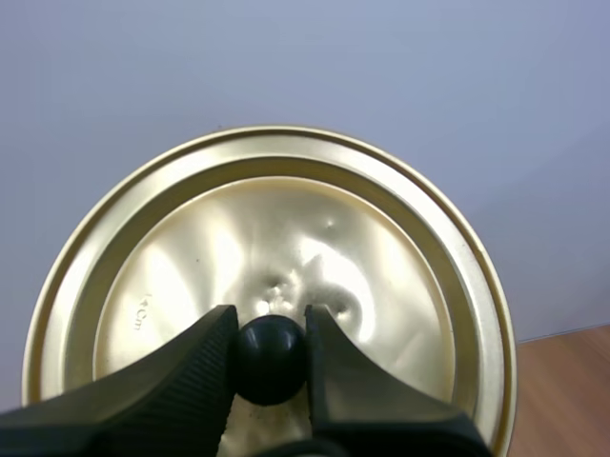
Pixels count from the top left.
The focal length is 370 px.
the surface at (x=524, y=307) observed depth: 21.5 inches
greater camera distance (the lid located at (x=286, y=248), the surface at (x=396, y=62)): the surface at (x=396, y=62)
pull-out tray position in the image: can't see any pull-out tray
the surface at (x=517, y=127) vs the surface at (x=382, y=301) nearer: the surface at (x=382, y=301)
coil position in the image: not in view
